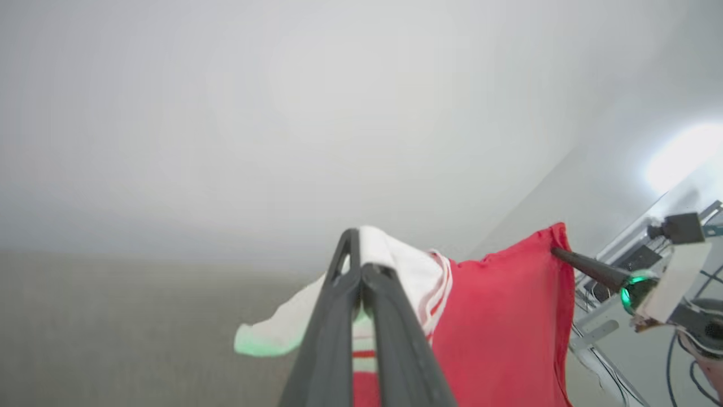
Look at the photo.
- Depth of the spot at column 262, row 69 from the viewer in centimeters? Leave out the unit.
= 27.7
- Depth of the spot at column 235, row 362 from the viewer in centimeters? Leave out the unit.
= 22.8
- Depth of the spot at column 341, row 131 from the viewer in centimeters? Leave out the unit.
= 35.0
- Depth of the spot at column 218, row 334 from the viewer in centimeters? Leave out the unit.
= 23.9
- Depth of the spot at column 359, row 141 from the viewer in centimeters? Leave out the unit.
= 36.8
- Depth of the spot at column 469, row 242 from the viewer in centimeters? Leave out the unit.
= 62.7
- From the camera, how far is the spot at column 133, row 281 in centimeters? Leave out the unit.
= 24.0
